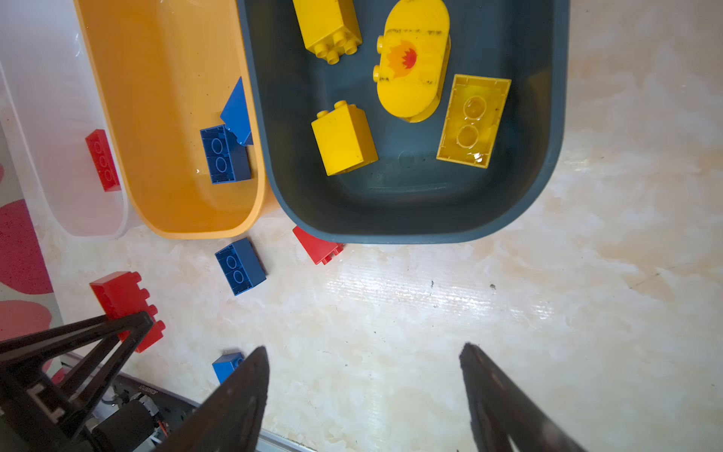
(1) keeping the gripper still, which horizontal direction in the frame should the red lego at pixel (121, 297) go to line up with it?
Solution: right
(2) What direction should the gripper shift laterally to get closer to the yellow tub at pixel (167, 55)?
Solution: left
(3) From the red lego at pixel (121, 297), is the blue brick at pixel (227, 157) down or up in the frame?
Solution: up
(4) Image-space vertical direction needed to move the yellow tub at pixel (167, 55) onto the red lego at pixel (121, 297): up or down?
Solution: down
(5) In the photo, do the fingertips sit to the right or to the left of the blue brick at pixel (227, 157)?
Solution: right
